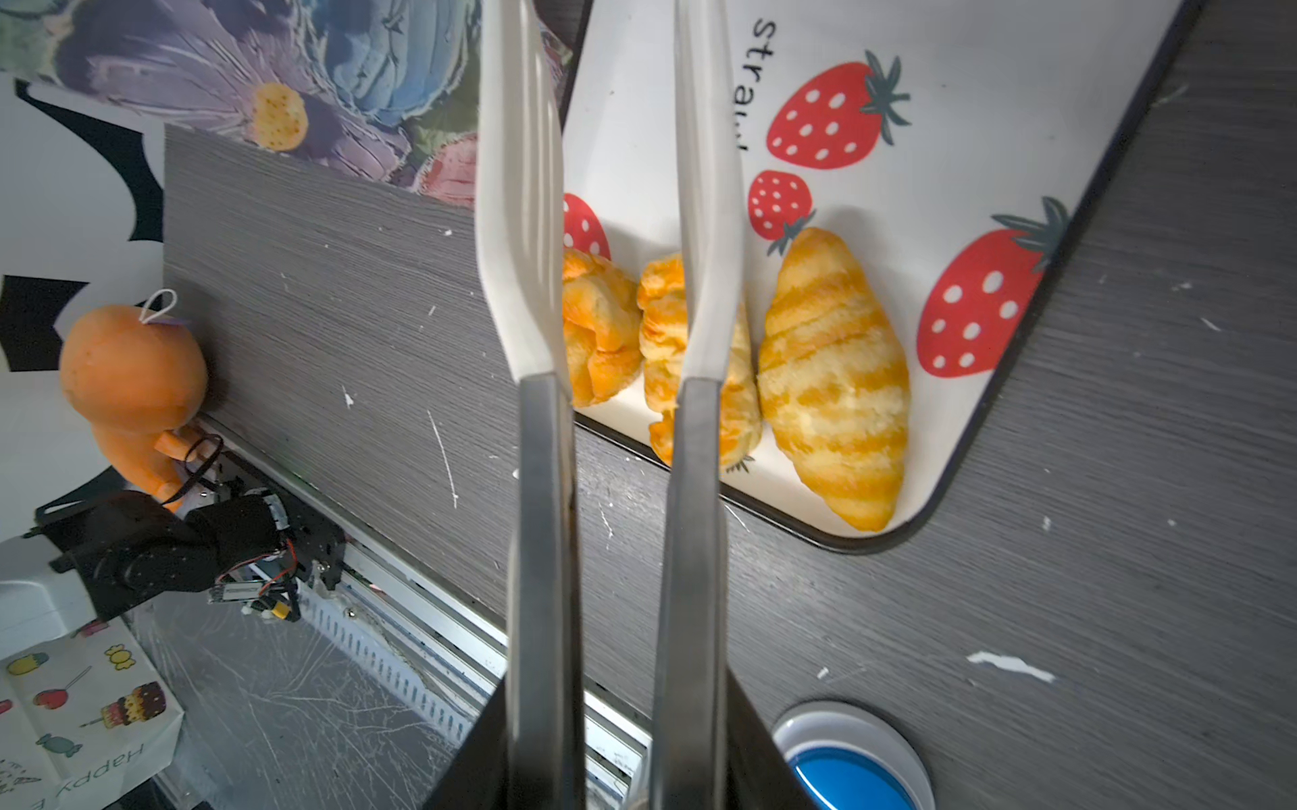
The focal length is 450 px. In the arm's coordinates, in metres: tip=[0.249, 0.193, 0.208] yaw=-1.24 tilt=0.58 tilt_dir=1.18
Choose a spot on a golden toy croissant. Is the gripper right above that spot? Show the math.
Golden toy croissant: pixel (601, 313)
Spot straight below the gripper: (759, 470)
Offset right in the picture ≈ -0.074 m
Offset up in the picture ≈ 0.084 m
Picture right, in the arm's axes = (cos(yaw), sin(yaw)) = (cos(-1.24), sin(-1.24)) = (0.325, -0.946)
Picture up, in the arm's axes = (-sin(yaw), cos(yaw)) = (0.946, 0.325)
Move = offset right * picture right + offset up * picture up = -0.074 * (0.325, -0.946) + 0.084 * (0.946, 0.325) = (0.055, 0.097) m
Target = tip + move = (0.249, 0.193) + (0.055, 0.097) = (0.304, 0.290) m
Length of the move = sqrt(0.055^2 + 0.097^2) = 0.112 m
Lined up (within 0.02 m)? 0.112 >= 0.02, so no
